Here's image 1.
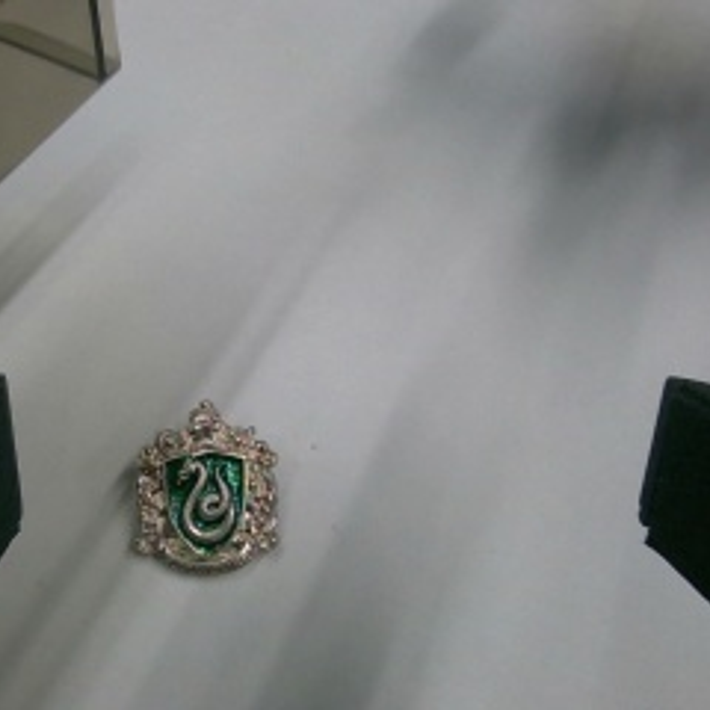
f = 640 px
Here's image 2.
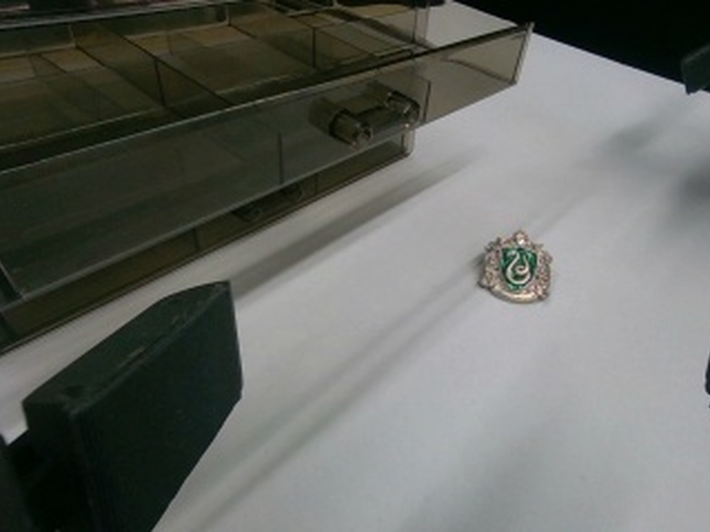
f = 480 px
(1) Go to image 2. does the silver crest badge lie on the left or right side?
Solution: right
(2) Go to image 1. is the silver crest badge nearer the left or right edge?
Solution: left
